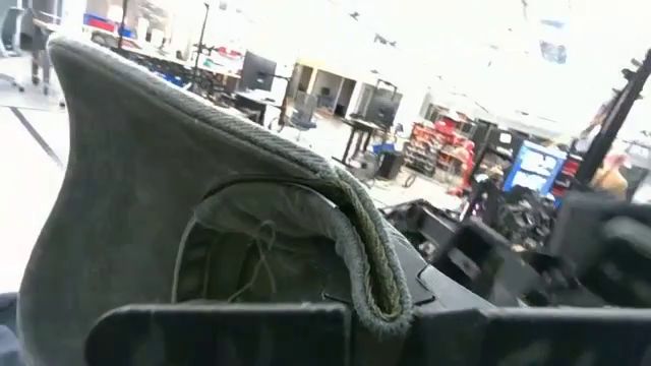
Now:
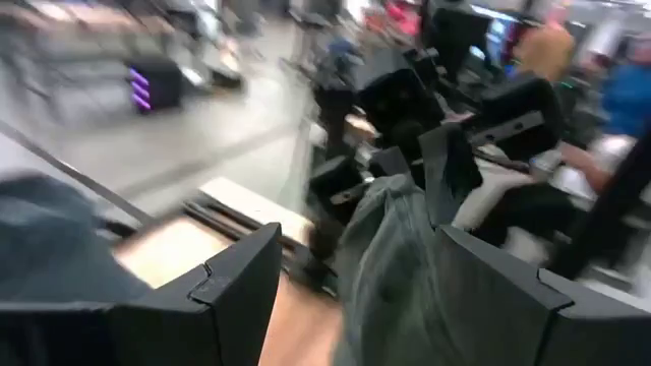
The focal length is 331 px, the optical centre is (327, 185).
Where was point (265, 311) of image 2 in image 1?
on the gripper
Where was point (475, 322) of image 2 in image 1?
on the gripper
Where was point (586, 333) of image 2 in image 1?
on the gripper
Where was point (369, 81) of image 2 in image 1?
moved
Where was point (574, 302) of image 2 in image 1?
on the gripper
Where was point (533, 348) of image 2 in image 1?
on the gripper
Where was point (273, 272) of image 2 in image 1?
on the gripper
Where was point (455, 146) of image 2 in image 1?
moved
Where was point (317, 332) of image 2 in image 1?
out of view
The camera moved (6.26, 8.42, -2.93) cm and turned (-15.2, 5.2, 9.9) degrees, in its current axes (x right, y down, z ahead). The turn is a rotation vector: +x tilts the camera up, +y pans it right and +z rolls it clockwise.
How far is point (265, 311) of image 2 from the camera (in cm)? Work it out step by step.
Match in image 1: it moves with the camera, so can't triangulate
Estimated depth ≈ 8.8 cm
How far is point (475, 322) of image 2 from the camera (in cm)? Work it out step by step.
Match in image 1: it moves with the camera, so can't triangulate
Estimated depth ≈ 8.0 cm
